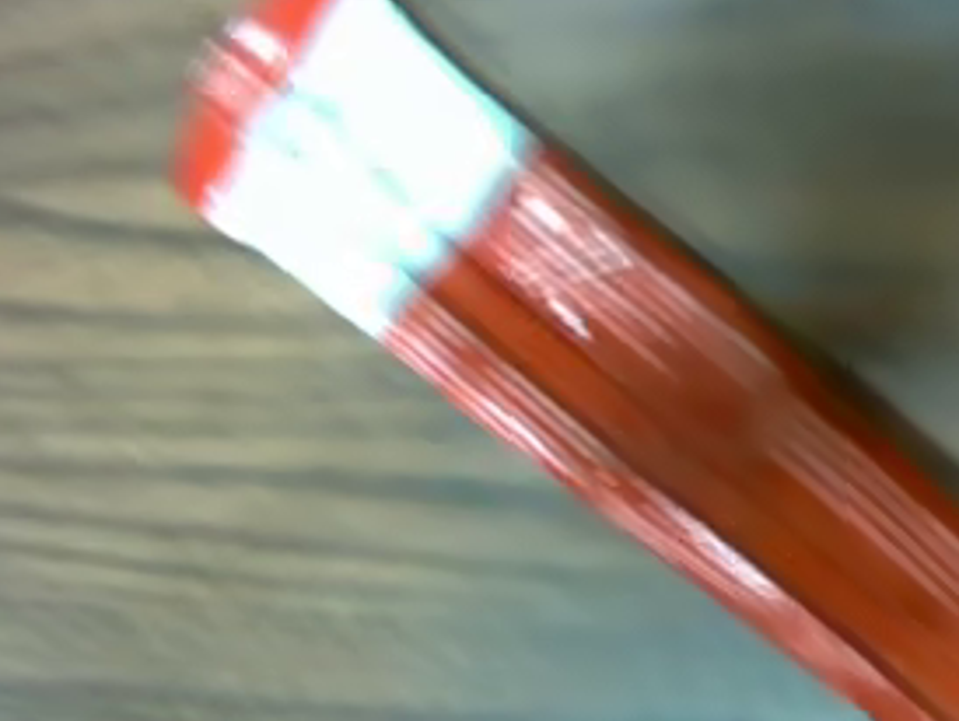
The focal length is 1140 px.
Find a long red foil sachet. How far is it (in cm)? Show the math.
Location: (768, 537)
Endpoints: (679, 565), (846, 372)
Size in the image = √((846 − 679)² + (565 − 372)²) = 255 px
Actual size ≈ 3.1 cm
Depth = focal length × actual size ÷ size in the image = 1140 × 3.1 ÷ 255 = 13.9 cm
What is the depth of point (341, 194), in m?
0.135
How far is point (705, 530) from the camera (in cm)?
13.7
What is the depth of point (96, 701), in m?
0.171
